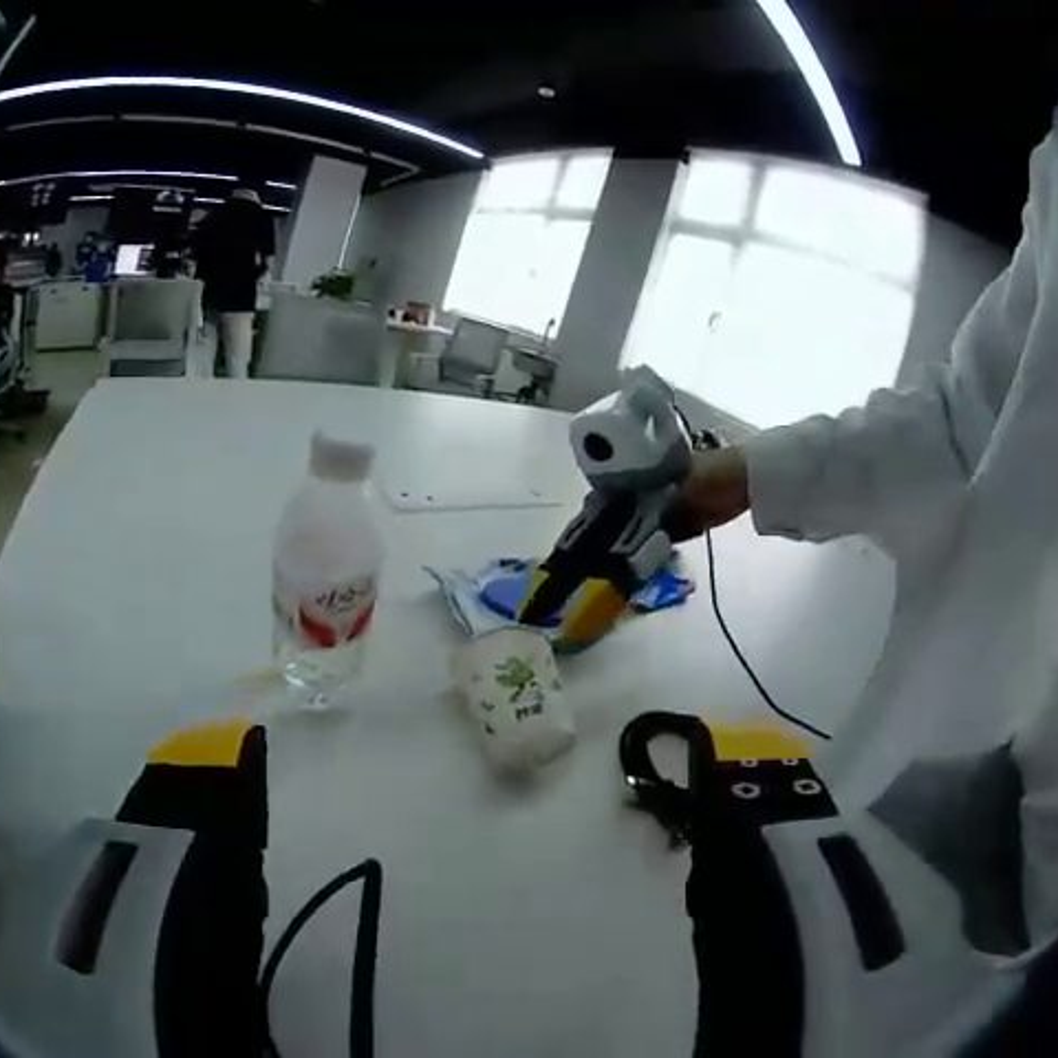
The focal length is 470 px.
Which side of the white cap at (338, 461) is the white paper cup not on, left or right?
left
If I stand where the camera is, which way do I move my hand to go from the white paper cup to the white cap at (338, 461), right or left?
left
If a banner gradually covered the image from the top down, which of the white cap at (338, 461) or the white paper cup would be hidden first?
the white cap
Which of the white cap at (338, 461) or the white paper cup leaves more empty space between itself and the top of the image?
the white paper cup
